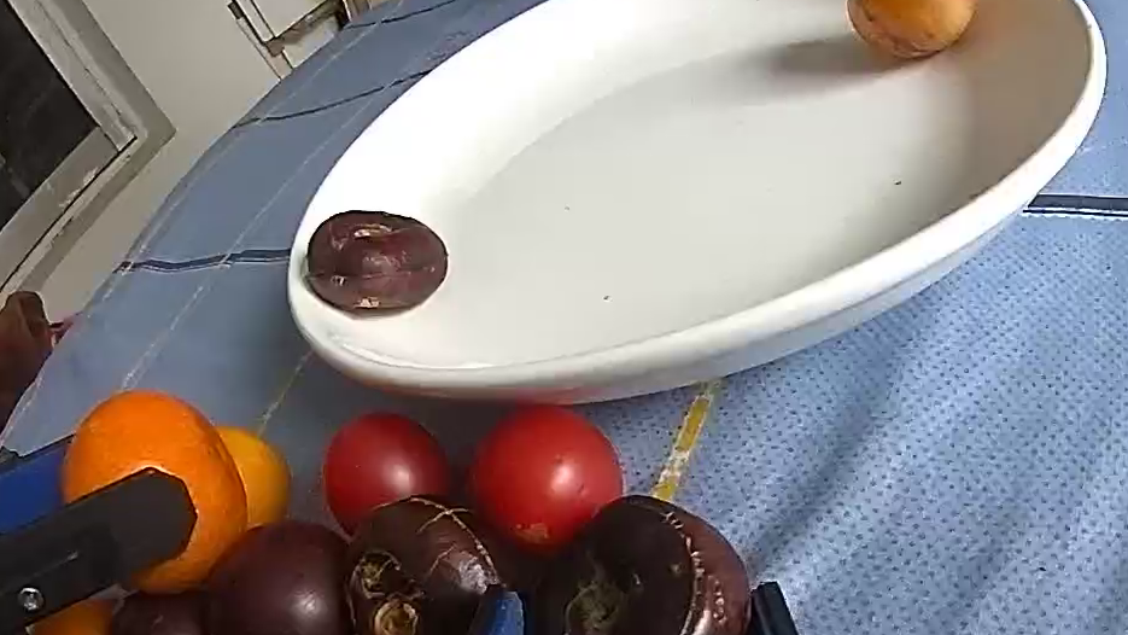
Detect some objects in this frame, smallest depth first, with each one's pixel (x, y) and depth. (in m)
red cherry tomato: [542, 472]; 0.134 m
red cherry tomato: [374, 460]; 0.159 m

